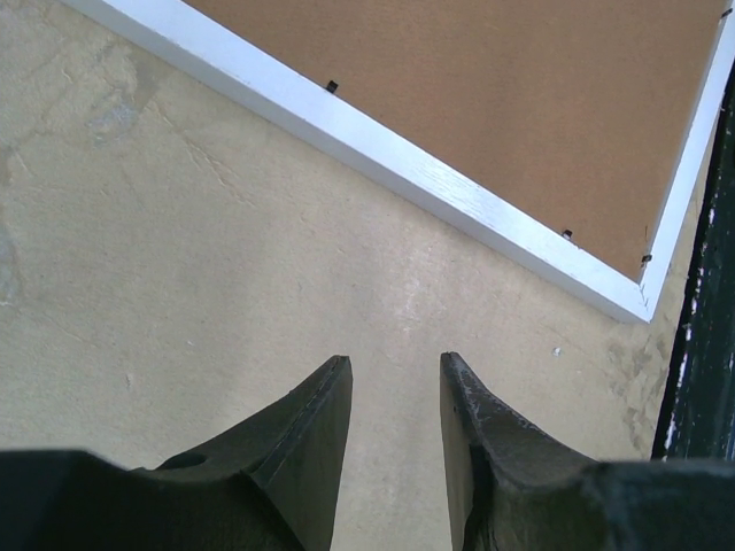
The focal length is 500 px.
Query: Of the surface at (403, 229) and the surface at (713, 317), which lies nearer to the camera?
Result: the surface at (403, 229)
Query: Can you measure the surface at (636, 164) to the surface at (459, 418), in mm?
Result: 281 millimetres
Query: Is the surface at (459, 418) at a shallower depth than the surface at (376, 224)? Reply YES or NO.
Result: YES
